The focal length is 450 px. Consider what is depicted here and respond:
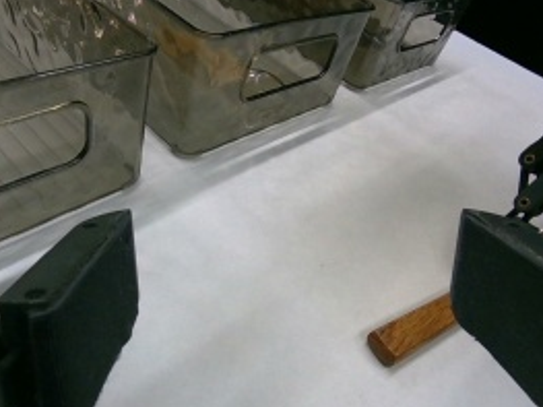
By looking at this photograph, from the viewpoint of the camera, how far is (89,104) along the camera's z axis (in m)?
0.17

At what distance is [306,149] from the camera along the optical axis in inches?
11.72

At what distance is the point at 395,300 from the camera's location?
225mm

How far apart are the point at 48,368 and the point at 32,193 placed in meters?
0.14

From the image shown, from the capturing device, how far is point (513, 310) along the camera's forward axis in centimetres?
8.2

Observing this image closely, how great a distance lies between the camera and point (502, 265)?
0.276 feet

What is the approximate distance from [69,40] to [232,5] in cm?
19.1

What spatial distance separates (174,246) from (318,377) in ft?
0.29

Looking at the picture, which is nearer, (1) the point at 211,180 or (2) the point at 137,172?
(2) the point at 137,172

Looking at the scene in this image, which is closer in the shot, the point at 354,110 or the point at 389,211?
the point at 389,211

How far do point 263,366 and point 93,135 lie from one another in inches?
4.68

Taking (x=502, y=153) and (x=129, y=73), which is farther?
(x=502, y=153)

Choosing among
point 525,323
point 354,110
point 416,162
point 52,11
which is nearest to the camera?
point 525,323

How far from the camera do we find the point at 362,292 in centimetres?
22.3

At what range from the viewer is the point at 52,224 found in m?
0.20

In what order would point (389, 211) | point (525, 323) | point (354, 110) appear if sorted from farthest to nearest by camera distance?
point (354, 110)
point (389, 211)
point (525, 323)

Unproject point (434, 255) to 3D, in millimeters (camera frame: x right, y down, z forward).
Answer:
(93, 29, 258)

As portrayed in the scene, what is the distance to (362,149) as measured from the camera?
0.32m

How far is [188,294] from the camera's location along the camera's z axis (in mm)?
195

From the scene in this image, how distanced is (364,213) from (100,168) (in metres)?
0.15

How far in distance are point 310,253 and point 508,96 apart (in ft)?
1.12

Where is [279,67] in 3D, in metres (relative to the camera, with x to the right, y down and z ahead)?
(0.005, -0.085, 0.279)

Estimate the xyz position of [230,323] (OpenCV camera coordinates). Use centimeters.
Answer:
(-1.8, 5.1, 19.1)
